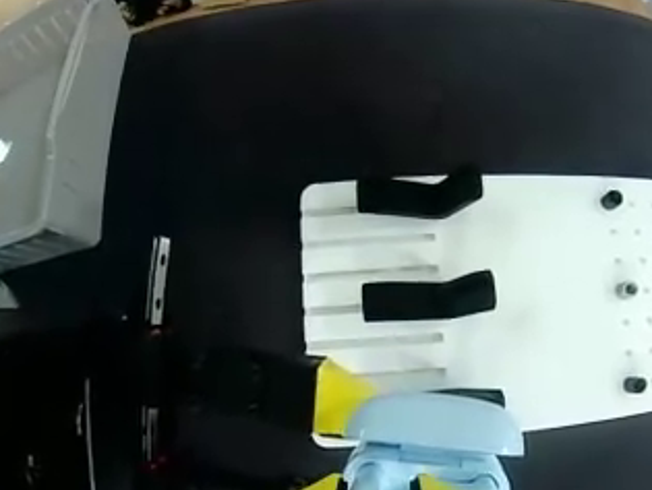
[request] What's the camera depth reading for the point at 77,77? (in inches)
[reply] 10.3
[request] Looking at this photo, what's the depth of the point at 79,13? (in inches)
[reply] 12.4
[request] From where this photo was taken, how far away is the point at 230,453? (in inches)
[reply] 9.5
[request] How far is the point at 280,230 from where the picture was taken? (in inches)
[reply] 10.8
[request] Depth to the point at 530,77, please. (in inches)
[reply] 11.2
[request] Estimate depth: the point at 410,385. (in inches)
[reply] 9.2
